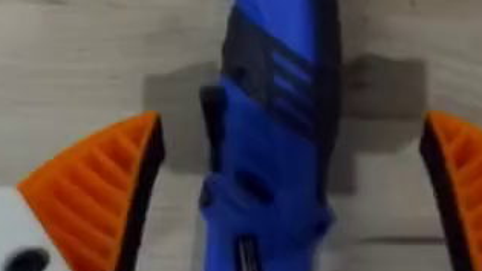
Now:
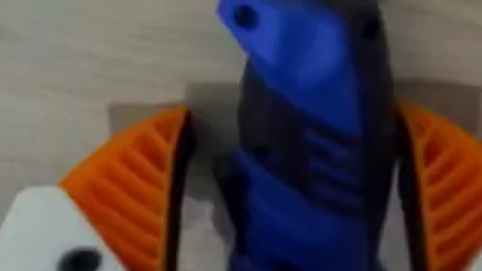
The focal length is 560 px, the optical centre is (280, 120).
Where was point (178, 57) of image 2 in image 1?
[107, 60]
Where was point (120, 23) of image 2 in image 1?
[60, 41]
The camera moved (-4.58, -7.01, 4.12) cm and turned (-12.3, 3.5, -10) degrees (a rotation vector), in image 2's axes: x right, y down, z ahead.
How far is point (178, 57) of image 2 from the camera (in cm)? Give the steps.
In image 1: (107, 60)
Lens distortion: small
With the camera's turn undone = (107, 60) rotated by (12.3, -3.5, 10) degrees = (83, -104)
Disparity in y = -104 - 57 = -161 px
Pixels from centre = -104 - 120 = -224 px
Depth = (focal length · move down - pixels from centre · move ahead) / disparity = (560 · (-7.01) - (-224) · 4.12) / (-161) = (-3925.6 - (-922.88)) / (-161) = -3002.72 / (-161) = 18.7 cm
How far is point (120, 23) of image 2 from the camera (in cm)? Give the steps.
In image 1: (60, 41)
Lens distortion: small
With the camera's turn undone = (60, 41) rotated by (12.3, -3.5, 10) degrees = (34, -136)
Disparity in y = -136 - 23 = -159 px
Pixels from centre = -136 - 120 = -256 px
Depth = (focal length · move down - pixels from centre · move ahead) / disparity = (560 · (-7.01) - (-256) · 4.12) / (-159) = (-3925.6 - (-1054.72)) / (-159) = -2870.88 / (-159) = 18.1 cm
